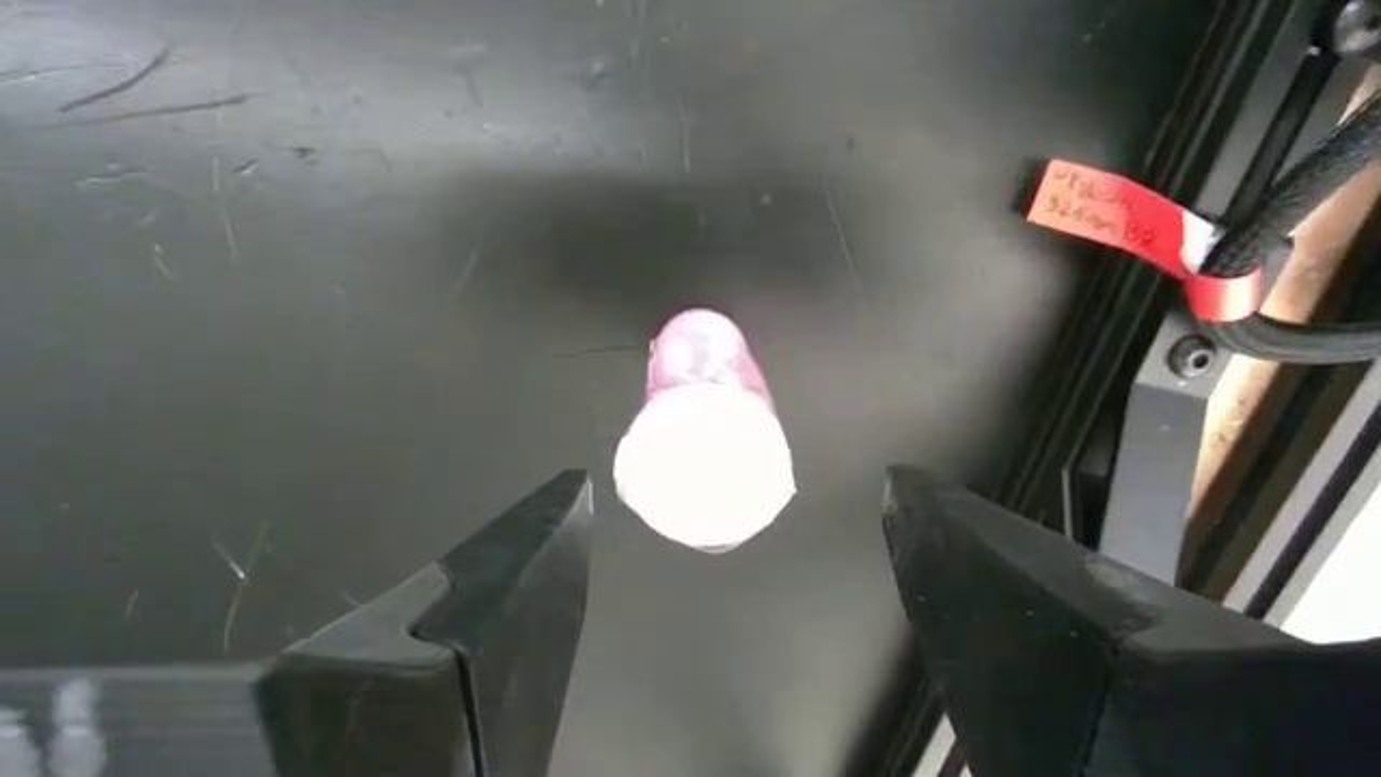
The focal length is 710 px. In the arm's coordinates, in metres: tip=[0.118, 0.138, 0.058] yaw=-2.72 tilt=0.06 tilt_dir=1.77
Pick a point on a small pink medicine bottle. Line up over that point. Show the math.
Small pink medicine bottle: pixel (704, 432)
Spot straight below the gripper: (754, 501)
Gap right in the image ≈ -0.008 m
Gap up in the image ≈ 0.016 m
Image right, in the arm's axes = (cos(yaw), sin(yaw)) = (cos(-2.72), sin(-2.72)) = (-0.912, -0.409)
Image up, in the arm's axes = (-sin(yaw), cos(yaw)) = (0.409, -0.912)
Move = gap right × image right + gap up × image up = -0.008 × (-0.912, -0.409) + 0.016 × (0.409, -0.912) = (0.014, -0.011) m
New position = tip + move = (0.118, 0.138) + (0.014, -0.011) = (0.132, 0.127) m
Length of the move = √(0.014² + (-0.011)²) = 0.018 m
Already lined up (within 0.02 m)? 0.018 < 0.02, so yes
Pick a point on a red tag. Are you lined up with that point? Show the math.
Red tag: pixel (1103, 210)
Spot straight below the gripper: (754, 501)
Gap right in the image ≈ 0.074 m
Gap up in the image ≈ 0.036 m
Image right, in the arm's axes = (cos(yaw), sin(yaw)) = (cos(-2.72), sin(-2.72)) = (-0.912, -0.409)
Image up, in the arm's axes = (-sin(yaw), cos(yaw)) = (0.409, -0.912)
Move = gap right × image right + gap up × image up = 0.074 × (-0.912, -0.409) + 0.036 × (0.409, -0.912) = (-0.053, -0.063) m
New position = tip + move = (0.118, 0.138) + (-0.053, -0.063) = (0.065, 0.075) m
Length of the move = √((-0.053)² + (-0.063)²) = 0.082 m
Lined up (within 0.02 m)? 0.082 ≥ 0.02, so no
